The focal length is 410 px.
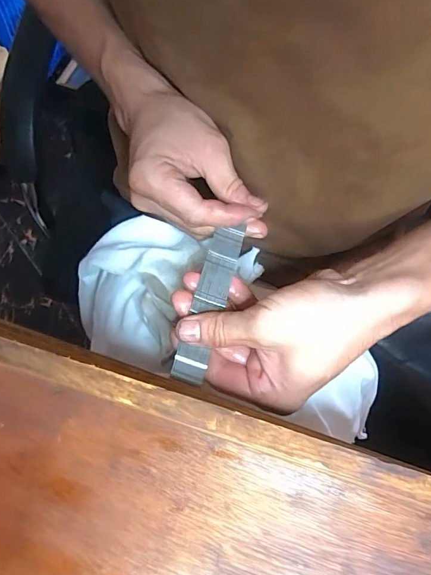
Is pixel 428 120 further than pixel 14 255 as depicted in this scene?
No

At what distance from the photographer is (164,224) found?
1.367 feet

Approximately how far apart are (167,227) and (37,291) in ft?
2.55

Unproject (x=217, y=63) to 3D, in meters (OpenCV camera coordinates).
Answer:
(0.001, -0.149, 0.281)

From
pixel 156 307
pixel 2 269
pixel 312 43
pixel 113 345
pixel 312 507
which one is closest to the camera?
pixel 312 507

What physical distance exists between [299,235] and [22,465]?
11.44 inches

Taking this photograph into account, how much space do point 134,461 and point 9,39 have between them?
1.25 meters

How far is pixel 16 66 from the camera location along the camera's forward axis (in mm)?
506

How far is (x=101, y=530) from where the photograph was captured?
191mm

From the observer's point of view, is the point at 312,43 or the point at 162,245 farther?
the point at 162,245

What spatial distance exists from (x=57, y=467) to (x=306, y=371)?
14.8 cm

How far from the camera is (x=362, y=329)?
244 millimetres

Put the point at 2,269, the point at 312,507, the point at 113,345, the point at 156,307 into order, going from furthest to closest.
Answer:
the point at 2,269
the point at 113,345
the point at 156,307
the point at 312,507

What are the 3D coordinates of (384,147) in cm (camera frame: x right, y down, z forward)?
(11.4, -9.4, 28.4)

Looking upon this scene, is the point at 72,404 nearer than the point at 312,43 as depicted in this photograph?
Yes

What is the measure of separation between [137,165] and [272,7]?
4.86 inches

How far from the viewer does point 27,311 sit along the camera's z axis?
1.05 metres

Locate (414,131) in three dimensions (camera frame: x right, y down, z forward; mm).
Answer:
(126, -98, 268)

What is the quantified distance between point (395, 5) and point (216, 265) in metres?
0.18

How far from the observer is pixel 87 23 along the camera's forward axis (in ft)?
1.13

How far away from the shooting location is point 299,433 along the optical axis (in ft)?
0.61

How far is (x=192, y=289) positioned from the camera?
0.29 meters

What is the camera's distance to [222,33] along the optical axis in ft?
0.86
